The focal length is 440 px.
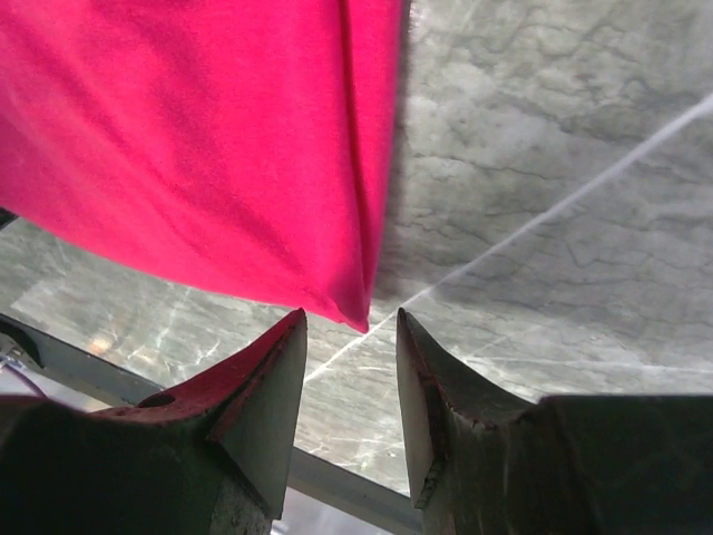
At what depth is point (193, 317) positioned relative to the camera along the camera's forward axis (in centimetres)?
24.2

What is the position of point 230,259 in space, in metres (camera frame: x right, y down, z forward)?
(-0.049, -0.002, 0.160)

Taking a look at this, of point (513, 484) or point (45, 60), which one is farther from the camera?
point (45, 60)

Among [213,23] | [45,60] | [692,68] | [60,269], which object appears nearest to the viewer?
[692,68]

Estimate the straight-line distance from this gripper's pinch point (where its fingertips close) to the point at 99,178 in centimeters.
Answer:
10.1

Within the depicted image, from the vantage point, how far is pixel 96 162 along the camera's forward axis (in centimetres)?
14.8

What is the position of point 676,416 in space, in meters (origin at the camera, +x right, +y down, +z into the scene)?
(0.024, 0.011, 0.033)

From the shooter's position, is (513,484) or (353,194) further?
(353,194)

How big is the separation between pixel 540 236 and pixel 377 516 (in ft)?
1.196

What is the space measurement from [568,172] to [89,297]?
288 mm

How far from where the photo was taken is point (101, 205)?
0.538 ft

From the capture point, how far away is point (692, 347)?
5.15 inches

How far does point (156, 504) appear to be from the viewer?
2.08 inches

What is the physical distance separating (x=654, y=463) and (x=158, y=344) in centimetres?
31.1

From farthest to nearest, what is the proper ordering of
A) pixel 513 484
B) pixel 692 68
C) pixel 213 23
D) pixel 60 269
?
pixel 60 269, pixel 213 23, pixel 692 68, pixel 513 484

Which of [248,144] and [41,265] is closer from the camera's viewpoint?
[248,144]

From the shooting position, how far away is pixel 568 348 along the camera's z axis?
0.151 m

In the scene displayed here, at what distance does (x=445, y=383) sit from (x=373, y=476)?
0.282 m

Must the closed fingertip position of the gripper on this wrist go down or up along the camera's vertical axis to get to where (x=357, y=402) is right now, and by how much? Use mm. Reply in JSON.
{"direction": "down", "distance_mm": 59}

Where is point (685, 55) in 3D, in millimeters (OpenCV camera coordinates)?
(60, -40, 81)

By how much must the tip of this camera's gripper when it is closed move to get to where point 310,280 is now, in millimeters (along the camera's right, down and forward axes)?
(-14, -13, 7)

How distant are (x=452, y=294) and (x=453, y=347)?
0.104 feet

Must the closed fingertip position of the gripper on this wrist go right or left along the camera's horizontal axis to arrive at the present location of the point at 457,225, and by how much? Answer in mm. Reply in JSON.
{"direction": "right", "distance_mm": 33}

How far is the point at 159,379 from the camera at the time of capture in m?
0.353

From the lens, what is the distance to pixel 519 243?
12.7 cm

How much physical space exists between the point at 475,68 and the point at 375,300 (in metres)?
0.096

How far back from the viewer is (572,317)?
14.0 centimetres
